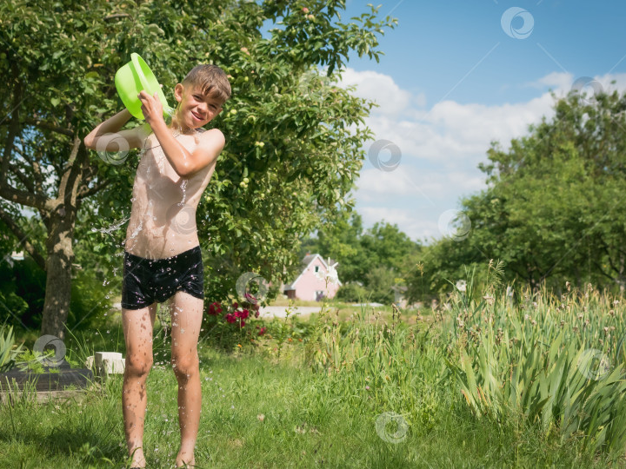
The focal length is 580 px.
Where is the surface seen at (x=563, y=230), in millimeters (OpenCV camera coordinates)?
(8215, -128, 19165)

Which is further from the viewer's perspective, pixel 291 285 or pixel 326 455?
pixel 291 285

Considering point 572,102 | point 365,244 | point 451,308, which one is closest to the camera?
point 451,308

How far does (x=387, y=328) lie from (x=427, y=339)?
39 centimetres

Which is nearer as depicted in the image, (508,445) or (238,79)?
(508,445)

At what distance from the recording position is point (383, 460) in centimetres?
309

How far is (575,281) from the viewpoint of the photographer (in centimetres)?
2259

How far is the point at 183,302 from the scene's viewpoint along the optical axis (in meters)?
2.74

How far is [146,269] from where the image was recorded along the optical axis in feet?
8.95

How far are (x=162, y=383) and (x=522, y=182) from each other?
20305 mm

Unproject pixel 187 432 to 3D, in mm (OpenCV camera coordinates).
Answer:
(-603, 949, 2772)

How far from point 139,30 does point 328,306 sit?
3623mm

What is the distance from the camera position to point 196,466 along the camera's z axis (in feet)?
8.86

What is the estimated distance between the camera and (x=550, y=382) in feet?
11.6

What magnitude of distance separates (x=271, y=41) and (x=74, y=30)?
2.12 meters

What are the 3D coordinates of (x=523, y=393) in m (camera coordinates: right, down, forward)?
(1.29, 0.97, 3.58)

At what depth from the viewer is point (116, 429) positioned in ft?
11.5

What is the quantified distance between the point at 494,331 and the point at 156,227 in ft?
9.72

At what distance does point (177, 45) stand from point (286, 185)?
2.65 metres

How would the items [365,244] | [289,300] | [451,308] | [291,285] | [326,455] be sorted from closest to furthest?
[326,455] → [451,308] → [289,300] → [291,285] → [365,244]

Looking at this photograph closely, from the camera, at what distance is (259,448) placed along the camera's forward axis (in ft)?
11.0

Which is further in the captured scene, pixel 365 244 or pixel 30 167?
pixel 365 244

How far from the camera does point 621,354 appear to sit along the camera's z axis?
538 centimetres
